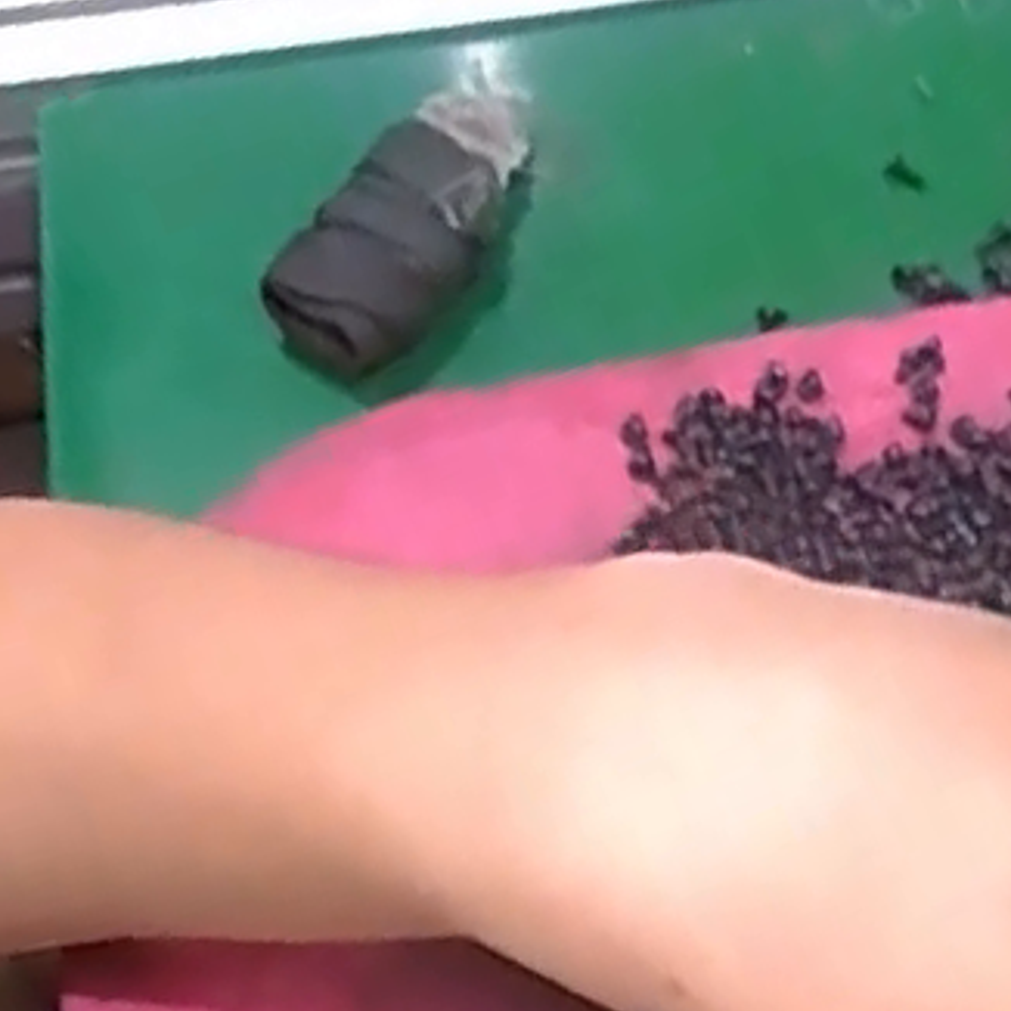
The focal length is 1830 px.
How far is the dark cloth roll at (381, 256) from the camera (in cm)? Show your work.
Endpoints: (520, 105), (299, 362)
Physical span ≈ 6.7 cm
Span in the image = √((520 - 299)² + (362 - 105)²) = 339 px
Depth = focal length · physical span / span in the image = 1830 · 6.7 / 339 = 36.2 cm
